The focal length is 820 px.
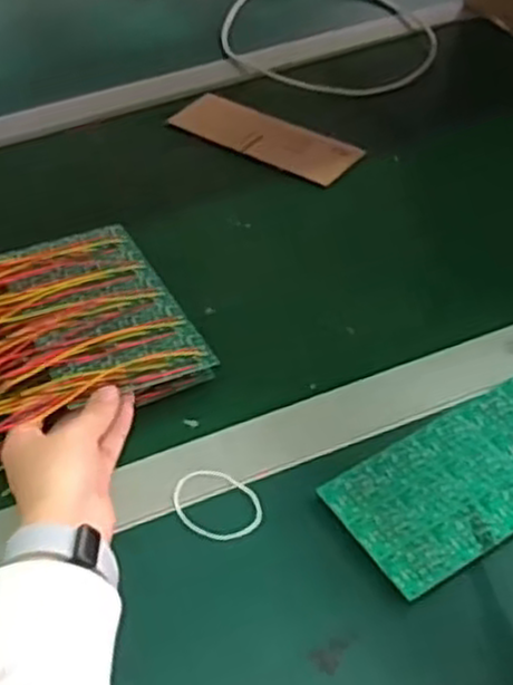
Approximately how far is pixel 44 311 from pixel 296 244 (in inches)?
8.40

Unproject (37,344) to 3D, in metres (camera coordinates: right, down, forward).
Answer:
(-0.147, 0.001, 0.534)

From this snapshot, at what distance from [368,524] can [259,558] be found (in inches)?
2.50

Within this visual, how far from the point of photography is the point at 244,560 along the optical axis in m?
0.469

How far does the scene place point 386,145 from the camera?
0.751 m

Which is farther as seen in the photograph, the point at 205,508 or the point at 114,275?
the point at 114,275

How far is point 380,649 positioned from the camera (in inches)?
17.26

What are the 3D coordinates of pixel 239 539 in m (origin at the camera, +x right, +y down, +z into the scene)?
(-0.011, 0.111, 0.476)

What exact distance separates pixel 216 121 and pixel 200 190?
0.106m

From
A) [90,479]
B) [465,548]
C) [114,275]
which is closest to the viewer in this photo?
[90,479]

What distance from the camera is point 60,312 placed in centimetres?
55.7

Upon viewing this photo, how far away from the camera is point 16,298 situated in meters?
0.570

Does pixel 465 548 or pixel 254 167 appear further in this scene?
pixel 254 167

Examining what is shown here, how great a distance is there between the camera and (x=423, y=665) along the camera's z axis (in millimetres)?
435

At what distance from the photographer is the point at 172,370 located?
1.718 feet

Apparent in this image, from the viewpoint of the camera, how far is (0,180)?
28.08 inches

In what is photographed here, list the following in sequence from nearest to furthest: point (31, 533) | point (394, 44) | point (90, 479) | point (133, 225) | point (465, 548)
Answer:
point (31, 533)
point (90, 479)
point (465, 548)
point (133, 225)
point (394, 44)

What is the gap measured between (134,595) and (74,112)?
0.507m

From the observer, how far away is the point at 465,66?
2.621ft

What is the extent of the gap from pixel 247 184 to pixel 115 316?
218 millimetres

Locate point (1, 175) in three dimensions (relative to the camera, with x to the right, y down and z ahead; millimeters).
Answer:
(-233, -153, 717)

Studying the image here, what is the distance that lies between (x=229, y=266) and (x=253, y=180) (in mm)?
117
